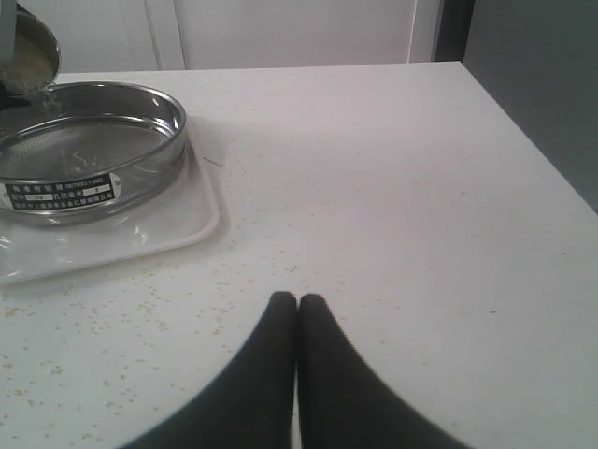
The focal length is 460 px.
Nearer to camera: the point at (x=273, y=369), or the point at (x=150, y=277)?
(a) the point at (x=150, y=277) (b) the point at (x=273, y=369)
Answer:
b
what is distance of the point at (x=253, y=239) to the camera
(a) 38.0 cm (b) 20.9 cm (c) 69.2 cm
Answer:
a
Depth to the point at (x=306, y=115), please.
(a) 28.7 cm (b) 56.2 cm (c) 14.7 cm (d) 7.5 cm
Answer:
b
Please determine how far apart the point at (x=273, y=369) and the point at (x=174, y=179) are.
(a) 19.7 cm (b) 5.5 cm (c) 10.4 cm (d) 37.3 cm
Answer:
d
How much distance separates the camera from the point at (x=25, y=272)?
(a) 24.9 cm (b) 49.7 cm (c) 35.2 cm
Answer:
c
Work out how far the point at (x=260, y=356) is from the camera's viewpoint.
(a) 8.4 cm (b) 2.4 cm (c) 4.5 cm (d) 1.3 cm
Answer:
a
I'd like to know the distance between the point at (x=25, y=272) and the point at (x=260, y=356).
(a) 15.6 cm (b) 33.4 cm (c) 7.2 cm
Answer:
b
